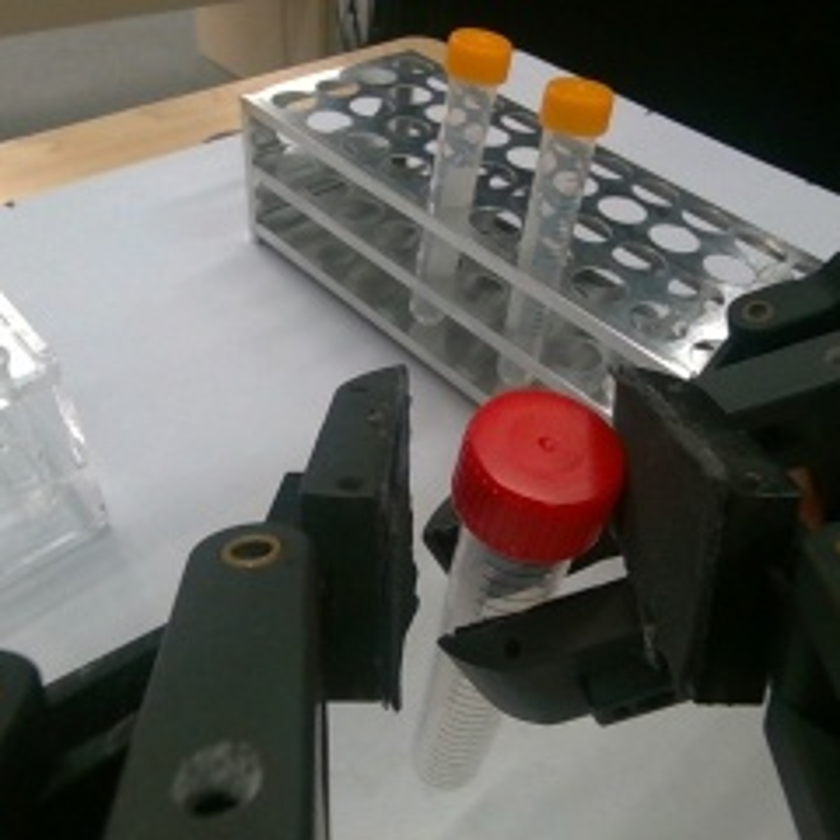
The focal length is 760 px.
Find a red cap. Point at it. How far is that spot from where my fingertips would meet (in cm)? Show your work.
Where the fingertips would meet: pixel (501, 433), depth ≈ 11.2 cm
Red cap: pixel (540, 474), depth ≈ 9.4 cm
Forward = object depth - fingertip depth = 9.4 - 11.2 = -1.8 cm
Right of the fingertips ≈ 0.3 cm
Down from the fingertips ≈ 0.5 cm
Straight-line distance = sqrt(forward^2 + right^2 + down^2) = sqrt((-1.8)^2 + 0.3^2 + 0.5^2) = 1.9 cm
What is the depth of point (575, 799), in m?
0.207
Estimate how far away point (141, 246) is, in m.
0.361
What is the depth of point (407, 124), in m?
0.320
